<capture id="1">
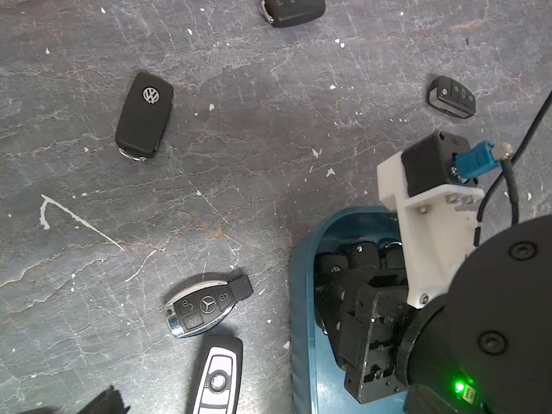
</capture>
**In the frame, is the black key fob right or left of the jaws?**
Left

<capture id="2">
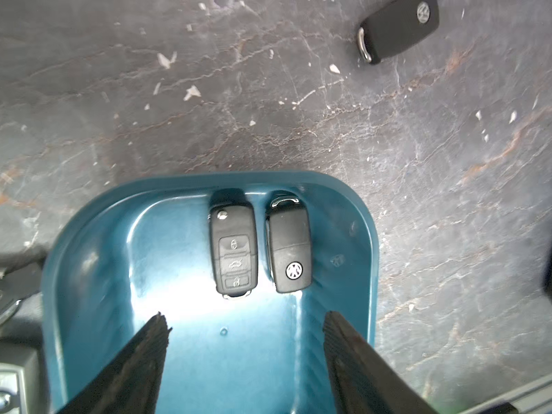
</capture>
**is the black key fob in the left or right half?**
Right

